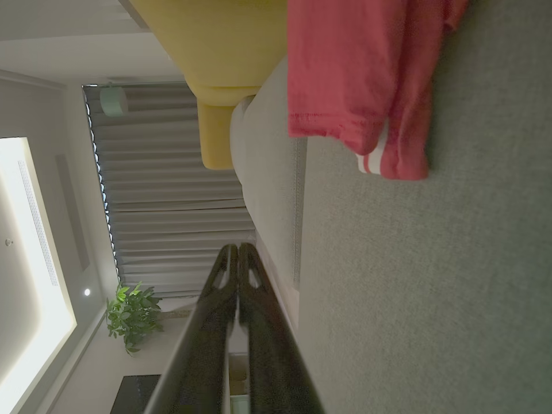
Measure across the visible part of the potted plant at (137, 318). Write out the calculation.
Physical size ≈ 61.0 cm
Edge pixels: (107, 320), (158, 317)
Size in the image = sqrt((158 - 107)^2 + (320 - 317)^2) = 51 px
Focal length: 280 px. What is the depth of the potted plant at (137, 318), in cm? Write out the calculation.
Distance from the camera = focal length * physical size / size in the image = 280 * 61.0 / 51 = 334.9 cm
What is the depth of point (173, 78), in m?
3.02
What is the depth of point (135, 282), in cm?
422.7
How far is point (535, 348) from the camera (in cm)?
9.8
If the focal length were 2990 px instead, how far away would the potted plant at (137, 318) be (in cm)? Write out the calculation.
Distance from the camera = focal length * physical size / size in the image = 2990 * 61.0 / 51 = 3576.3 cm
